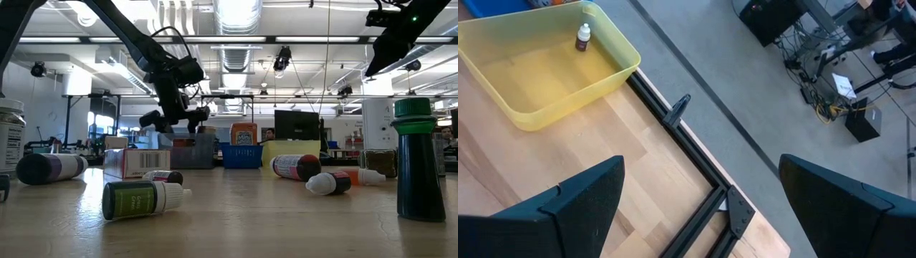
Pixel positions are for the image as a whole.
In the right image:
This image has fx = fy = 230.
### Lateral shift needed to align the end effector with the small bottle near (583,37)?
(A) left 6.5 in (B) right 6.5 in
A

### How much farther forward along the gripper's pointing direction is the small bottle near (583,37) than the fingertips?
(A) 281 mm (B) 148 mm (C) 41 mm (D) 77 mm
A

